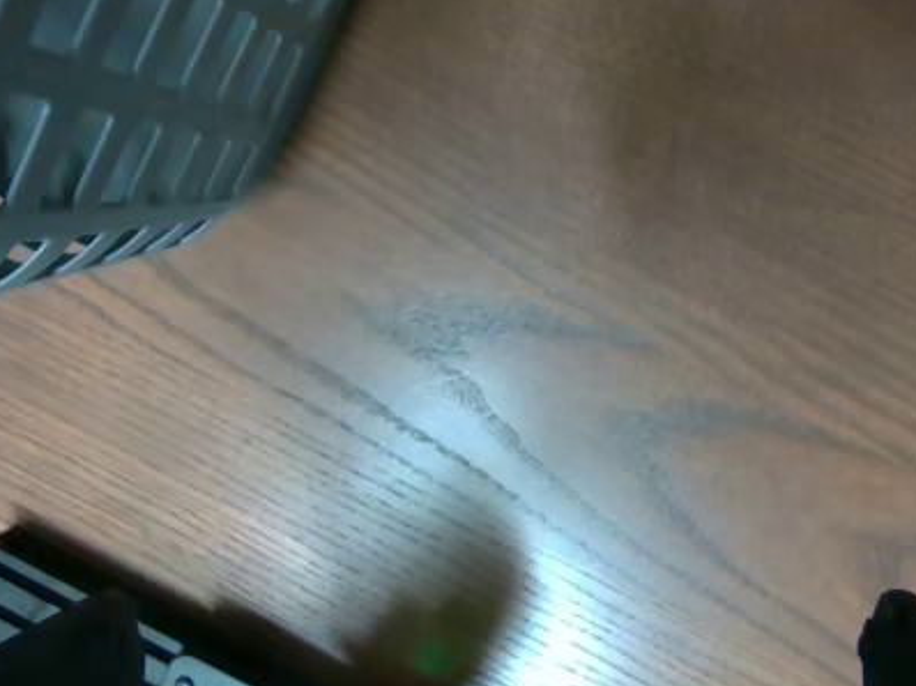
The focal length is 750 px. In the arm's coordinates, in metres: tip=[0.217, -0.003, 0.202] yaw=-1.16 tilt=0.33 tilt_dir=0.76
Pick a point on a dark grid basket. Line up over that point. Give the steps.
Dark grid basket: pixel (24, 109)
Spot straight below the gripper: (551, 375)
Error right in the picture ≈ -0.104 m
Error up in the picture ≈ 0.078 m
Picture right, in the arm's axes = (cos(yaw), sin(yaw)) = (cos(-1.16), sin(-1.16)) = (0.399, -0.917)
Picture up, in the arm's axes = (-sin(yaw), cos(yaw)) = (0.917, 0.399)
Move = error right * picture right + error up * picture up = -0.104 * (0.399, -0.917) + 0.078 * (0.917, 0.399) = (0.030, 0.126) m
Goal = tip + move = (0.217, -0.003) + (0.030, 0.126) = (0.247, 0.123) m
Distance to move = sqrt(0.030^2 + 0.126^2) = 0.130 m
Lined up to begin with (within 0.02 m)? 0.130 >= 0.02, so no
